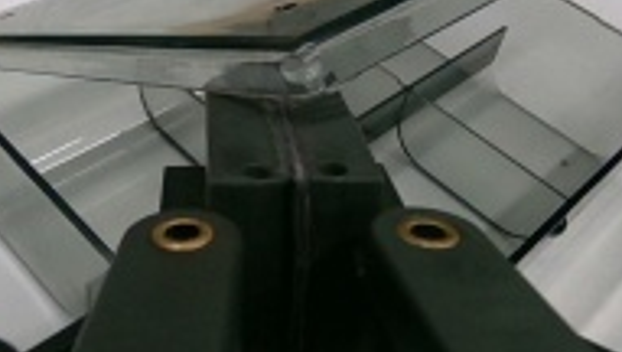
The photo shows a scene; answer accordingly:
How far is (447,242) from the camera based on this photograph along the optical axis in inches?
3.06

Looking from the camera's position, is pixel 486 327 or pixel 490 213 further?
pixel 490 213

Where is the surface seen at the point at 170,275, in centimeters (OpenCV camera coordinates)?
(-1.4, 1.0, 6.9)

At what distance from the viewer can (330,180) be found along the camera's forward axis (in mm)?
82

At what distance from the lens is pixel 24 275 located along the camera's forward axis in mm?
178

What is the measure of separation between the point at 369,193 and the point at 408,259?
0.45 inches

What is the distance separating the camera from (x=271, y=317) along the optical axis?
0.085 meters

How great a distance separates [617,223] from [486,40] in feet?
0.245

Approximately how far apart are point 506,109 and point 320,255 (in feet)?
0.671

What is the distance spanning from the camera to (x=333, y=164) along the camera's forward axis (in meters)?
0.086

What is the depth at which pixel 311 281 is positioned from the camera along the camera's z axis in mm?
84

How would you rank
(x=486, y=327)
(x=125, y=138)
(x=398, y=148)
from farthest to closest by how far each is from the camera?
(x=398, y=148) > (x=125, y=138) > (x=486, y=327)

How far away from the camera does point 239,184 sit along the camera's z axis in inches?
3.20

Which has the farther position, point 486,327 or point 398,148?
point 398,148

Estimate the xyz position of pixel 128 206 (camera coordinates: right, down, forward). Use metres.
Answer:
(-0.053, 0.009, 0.201)

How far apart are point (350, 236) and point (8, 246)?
13.2cm

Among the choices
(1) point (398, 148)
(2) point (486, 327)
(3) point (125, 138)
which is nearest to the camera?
(2) point (486, 327)

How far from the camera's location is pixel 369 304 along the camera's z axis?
82 millimetres

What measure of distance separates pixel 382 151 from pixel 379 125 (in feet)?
0.047

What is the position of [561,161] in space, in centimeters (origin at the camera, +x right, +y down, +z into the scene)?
(8.6, -0.5, 25.8)

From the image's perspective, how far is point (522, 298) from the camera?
0.226 feet

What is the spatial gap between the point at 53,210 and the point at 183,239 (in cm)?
7.8
